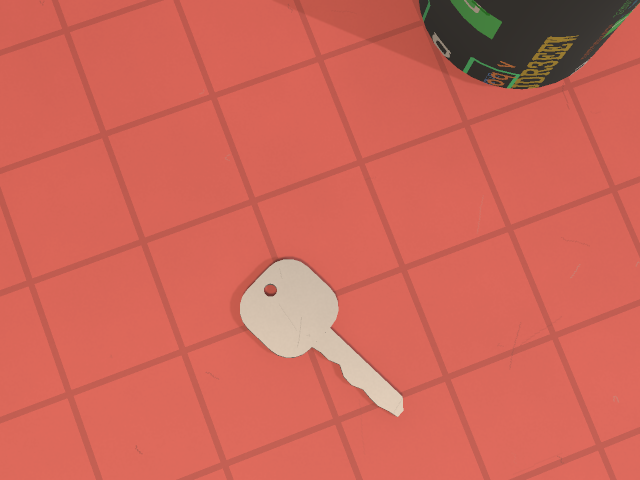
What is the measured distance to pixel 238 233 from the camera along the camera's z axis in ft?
1.183

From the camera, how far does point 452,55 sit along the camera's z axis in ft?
1.189

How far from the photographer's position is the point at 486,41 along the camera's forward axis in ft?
1.106

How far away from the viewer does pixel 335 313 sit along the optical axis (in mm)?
355

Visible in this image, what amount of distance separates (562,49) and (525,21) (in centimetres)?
2.3

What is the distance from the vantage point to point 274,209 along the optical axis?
1.190 ft

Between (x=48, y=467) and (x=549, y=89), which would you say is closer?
(x=48, y=467)

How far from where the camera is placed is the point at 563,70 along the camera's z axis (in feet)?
1.165

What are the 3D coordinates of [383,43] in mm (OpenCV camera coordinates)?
(20, -63, 374)

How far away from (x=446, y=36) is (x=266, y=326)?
10.4 centimetres

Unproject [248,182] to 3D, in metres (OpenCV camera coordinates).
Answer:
(-0.022, -0.018, 0.364)

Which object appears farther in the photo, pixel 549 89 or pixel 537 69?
pixel 549 89

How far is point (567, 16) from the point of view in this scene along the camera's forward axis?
0.305 metres

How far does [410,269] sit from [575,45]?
0.084m

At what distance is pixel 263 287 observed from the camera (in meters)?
0.355

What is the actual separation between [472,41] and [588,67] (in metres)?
0.054
